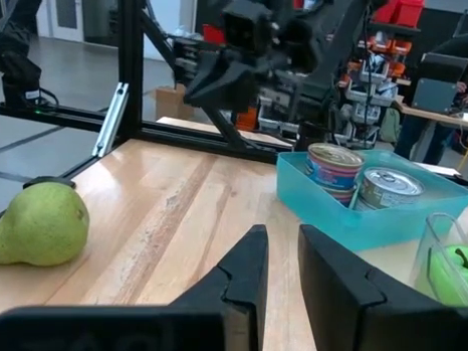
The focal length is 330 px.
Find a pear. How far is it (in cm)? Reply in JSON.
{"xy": [37, 236], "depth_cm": 28.6}
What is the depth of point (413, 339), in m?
0.043
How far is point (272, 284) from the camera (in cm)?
34.4
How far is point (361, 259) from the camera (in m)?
0.078
